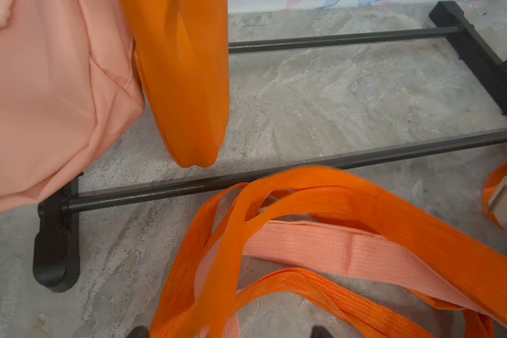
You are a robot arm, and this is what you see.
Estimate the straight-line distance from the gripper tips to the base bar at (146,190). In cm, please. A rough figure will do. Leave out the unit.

21

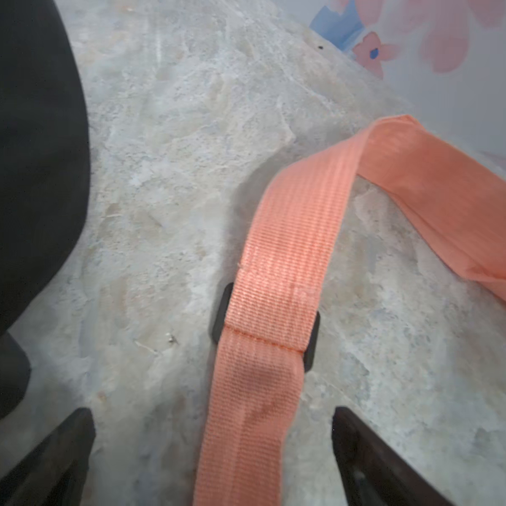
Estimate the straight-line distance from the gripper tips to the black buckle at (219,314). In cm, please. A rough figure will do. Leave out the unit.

5

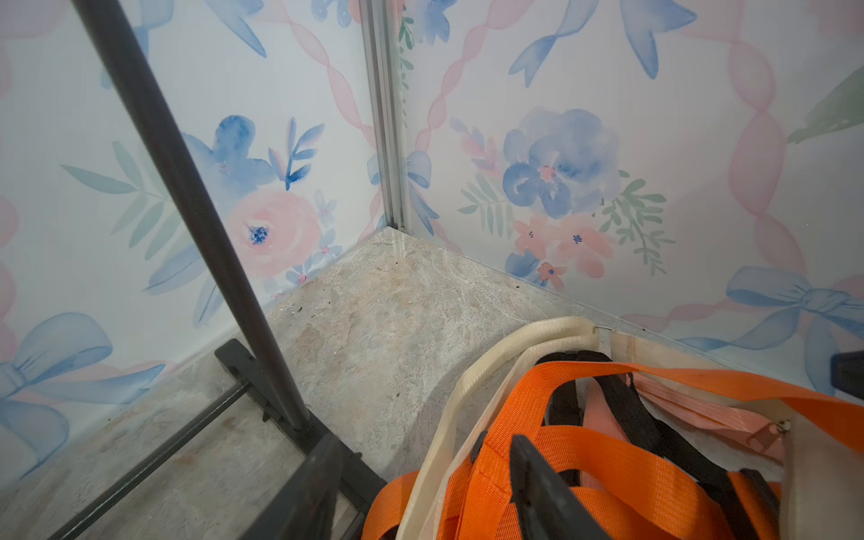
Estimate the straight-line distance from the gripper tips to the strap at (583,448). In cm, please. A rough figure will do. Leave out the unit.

23

